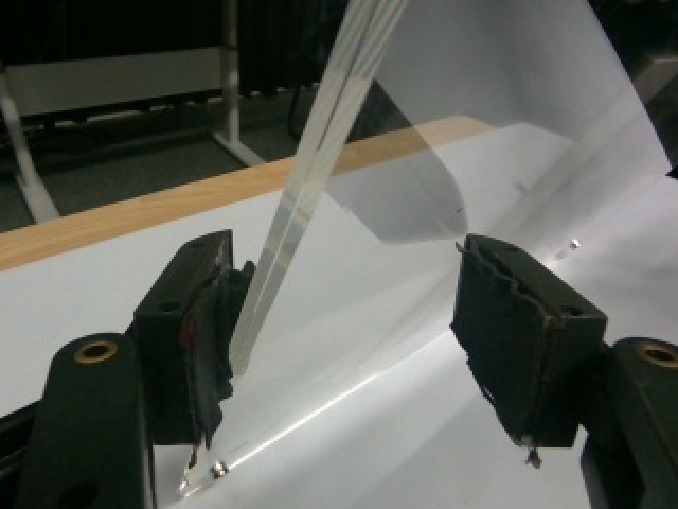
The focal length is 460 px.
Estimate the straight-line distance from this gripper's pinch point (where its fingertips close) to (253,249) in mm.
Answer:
228

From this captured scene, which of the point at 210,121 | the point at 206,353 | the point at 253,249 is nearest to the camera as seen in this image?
the point at 206,353

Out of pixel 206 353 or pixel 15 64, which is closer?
pixel 206 353

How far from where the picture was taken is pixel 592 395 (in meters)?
0.075

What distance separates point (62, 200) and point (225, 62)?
30.17 inches

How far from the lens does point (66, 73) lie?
4.631ft

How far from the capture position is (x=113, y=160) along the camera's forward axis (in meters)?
1.715

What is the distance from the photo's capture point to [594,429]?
2.94 inches

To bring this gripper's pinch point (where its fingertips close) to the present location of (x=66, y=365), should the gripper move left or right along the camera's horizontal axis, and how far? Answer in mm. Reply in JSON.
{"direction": "left", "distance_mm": 40}

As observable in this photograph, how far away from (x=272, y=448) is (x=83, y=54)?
1.863m

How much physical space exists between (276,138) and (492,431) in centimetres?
190.6

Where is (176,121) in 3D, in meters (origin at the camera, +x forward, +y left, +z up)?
(2.025, 0.733, 0.598)

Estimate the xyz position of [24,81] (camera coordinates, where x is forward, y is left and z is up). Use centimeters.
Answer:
(133.9, 96.9, 53.3)

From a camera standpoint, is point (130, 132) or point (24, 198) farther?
point (130, 132)

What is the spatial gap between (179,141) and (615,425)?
2.033 meters

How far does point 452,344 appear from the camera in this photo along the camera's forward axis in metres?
0.278

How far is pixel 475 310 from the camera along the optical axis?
0.327 feet

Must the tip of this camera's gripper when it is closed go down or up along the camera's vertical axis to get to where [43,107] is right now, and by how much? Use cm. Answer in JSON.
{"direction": "up", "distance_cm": 47.9}

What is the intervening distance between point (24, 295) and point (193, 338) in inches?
9.94

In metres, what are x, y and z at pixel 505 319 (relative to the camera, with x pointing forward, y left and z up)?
(0.088, -0.031, -0.012)

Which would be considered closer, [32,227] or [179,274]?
[179,274]

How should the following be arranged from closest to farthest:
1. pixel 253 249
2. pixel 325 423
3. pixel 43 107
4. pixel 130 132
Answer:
pixel 325 423 → pixel 253 249 → pixel 43 107 → pixel 130 132

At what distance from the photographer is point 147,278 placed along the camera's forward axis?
11.46 inches

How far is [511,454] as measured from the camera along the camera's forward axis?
0.224 metres

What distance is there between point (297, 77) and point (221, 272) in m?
2.439

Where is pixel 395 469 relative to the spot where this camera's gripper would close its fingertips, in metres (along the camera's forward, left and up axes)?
(0.097, -0.024, -0.095)

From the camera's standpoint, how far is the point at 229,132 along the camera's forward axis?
6.054 ft
